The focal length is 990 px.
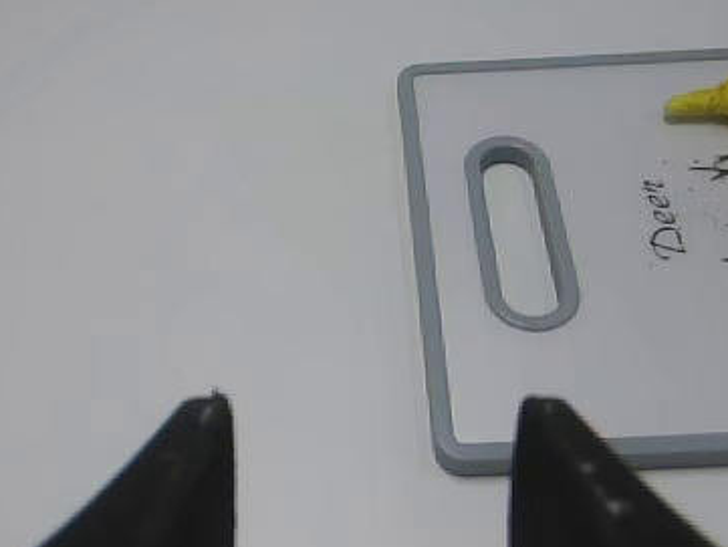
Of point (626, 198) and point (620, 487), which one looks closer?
point (620, 487)

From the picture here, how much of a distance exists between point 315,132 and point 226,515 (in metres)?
0.388

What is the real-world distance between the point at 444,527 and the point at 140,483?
28.1 cm

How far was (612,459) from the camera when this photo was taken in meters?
0.102

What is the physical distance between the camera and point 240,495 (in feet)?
1.221

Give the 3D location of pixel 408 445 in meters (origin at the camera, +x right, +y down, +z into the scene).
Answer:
(0.017, 0.065, 0.383)

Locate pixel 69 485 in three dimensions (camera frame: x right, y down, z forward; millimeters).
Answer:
(-110, 79, 376)

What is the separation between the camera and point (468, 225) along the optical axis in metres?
0.443

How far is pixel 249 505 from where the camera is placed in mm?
370

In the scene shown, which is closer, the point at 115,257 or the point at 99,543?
the point at 99,543

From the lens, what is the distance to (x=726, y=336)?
40.3 centimetres

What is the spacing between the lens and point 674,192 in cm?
45.0

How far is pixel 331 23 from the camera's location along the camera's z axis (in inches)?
21.36

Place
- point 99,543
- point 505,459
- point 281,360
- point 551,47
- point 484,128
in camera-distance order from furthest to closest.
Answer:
point 551,47, point 484,128, point 281,360, point 505,459, point 99,543

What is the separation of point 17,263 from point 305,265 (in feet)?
0.424

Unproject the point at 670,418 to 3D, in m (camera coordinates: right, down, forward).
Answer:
(0.116, 0.055, 0.382)

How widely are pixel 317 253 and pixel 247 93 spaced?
0.116 m

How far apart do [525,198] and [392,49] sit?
5.02 inches

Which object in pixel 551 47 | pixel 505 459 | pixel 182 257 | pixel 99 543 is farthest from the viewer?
pixel 551 47

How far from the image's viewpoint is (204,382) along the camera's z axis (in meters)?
0.402

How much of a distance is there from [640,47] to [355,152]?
168 mm

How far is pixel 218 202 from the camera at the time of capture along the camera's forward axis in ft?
1.515

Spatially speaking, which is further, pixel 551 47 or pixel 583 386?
pixel 551 47
